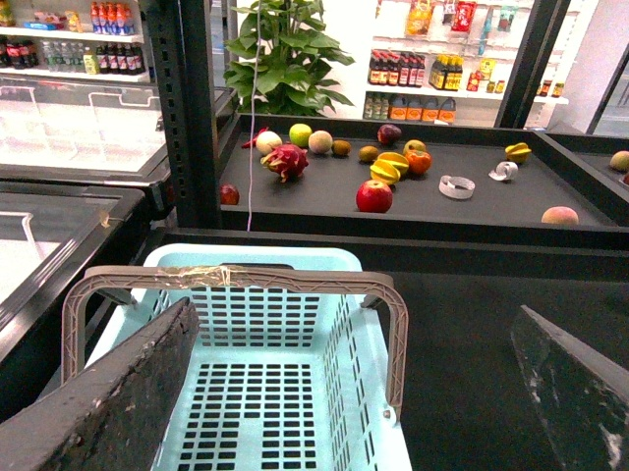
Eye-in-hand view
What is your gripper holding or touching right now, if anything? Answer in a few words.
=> Nothing, as far as I can see.
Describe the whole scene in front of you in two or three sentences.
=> A pale blue-green basket with slotted sides and a brown arched handle sits on a dark surface in what looks like a shop. Behind it, assorted fruit and a few white objects are spread over a raised black counter. Further back are a leafy green plant and white shelves stocked with bottles and other packaged goods.
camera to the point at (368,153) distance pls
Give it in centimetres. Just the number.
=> 137.4
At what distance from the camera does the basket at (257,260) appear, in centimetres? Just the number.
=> 56.5
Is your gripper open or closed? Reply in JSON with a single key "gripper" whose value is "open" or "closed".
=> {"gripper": "open"}
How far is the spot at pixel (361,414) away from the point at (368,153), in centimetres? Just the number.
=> 108.3
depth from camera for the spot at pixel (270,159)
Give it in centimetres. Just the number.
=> 116.6
